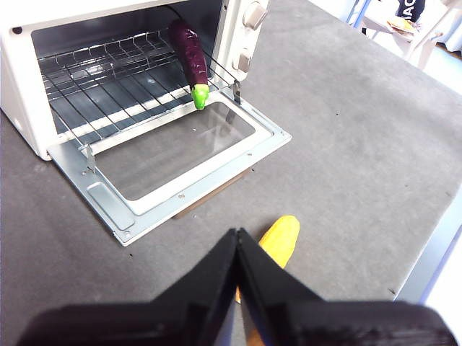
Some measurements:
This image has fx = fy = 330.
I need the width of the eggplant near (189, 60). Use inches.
roughly 1.3 in
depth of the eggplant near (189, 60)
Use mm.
roughly 462 mm
